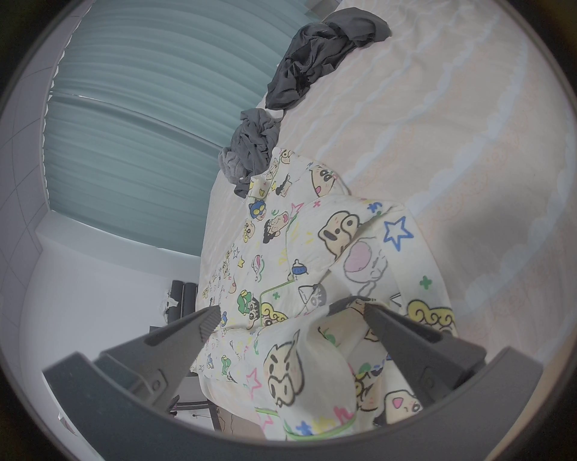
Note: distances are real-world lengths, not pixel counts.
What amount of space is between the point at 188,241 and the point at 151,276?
28.07 inches

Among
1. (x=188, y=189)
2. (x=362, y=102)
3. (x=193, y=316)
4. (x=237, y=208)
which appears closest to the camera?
(x=193, y=316)

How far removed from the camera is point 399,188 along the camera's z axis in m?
0.114

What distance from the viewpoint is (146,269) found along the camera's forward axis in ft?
5.119

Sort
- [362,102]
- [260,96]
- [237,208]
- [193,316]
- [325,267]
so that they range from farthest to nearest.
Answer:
1. [260,96]
2. [237,208]
3. [362,102]
4. [325,267]
5. [193,316]

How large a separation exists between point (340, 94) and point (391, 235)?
0.269 m

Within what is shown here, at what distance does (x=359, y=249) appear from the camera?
0.121m

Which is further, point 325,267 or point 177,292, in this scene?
point 177,292

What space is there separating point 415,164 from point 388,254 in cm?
8.3

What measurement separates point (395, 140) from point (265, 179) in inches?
10.28

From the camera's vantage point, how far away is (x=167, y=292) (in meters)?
1.633

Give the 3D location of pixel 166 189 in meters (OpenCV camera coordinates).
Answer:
(-1.344, -0.454, 1.420)

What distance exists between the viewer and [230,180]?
44.0 cm

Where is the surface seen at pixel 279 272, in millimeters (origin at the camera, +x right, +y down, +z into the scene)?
(-12, 55, 202)

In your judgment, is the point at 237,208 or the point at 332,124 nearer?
the point at 332,124

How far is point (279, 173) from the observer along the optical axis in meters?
0.292

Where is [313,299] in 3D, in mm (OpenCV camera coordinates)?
(26, 70, 150)

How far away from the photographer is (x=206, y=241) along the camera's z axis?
0.813 m

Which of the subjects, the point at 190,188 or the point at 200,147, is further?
the point at 190,188

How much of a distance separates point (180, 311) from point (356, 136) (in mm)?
2273

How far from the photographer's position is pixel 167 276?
1.728 m

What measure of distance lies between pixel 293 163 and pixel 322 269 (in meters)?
0.183

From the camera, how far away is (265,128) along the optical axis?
37.9 cm
